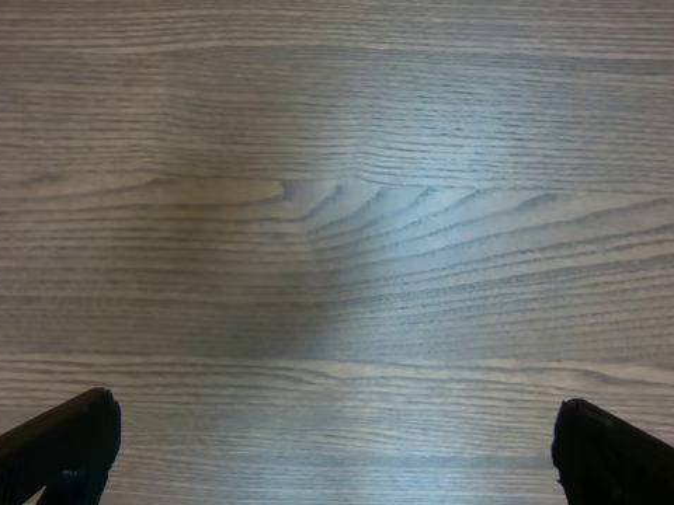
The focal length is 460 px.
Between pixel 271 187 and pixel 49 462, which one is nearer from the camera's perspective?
pixel 49 462

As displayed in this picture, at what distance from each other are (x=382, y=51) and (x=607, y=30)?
15.2 cm

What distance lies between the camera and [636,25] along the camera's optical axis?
30.2 cm

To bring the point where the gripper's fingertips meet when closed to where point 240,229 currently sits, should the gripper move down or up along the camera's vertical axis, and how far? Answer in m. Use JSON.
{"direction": "up", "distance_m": 0.050}

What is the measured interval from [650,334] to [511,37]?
0.232 m

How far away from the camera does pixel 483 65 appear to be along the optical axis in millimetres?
303

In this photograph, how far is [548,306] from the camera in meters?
0.320

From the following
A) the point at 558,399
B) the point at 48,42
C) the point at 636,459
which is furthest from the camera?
the point at 558,399

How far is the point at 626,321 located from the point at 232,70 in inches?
12.80

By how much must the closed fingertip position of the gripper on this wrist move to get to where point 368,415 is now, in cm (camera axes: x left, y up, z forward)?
(-2.3, -8.3, 23.0)

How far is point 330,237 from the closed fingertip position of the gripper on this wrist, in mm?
221

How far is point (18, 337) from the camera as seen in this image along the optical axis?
314mm

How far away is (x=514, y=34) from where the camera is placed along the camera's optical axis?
0.301 metres

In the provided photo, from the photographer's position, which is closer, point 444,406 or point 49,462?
point 49,462

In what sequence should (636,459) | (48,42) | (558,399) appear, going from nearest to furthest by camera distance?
(636,459)
(48,42)
(558,399)

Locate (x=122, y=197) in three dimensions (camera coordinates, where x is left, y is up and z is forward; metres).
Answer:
(0.144, 0.037, 0.306)

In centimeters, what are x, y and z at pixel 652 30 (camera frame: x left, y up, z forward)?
(-21.2, 15.0, 30.3)

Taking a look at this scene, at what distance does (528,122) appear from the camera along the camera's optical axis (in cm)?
30.7

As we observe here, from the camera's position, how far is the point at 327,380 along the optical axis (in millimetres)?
322

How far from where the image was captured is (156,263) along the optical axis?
311mm

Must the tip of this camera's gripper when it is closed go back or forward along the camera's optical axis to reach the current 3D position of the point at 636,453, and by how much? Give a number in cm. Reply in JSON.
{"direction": "back", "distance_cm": 2.5}

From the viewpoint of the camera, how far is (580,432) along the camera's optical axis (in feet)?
0.283

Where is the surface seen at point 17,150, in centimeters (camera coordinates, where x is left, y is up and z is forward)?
(21.2, 6.8, 30.2)

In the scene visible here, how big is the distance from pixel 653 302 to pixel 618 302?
2.6cm

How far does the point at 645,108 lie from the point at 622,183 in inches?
2.05

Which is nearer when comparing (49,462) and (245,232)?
(49,462)

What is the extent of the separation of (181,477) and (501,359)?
0.245m
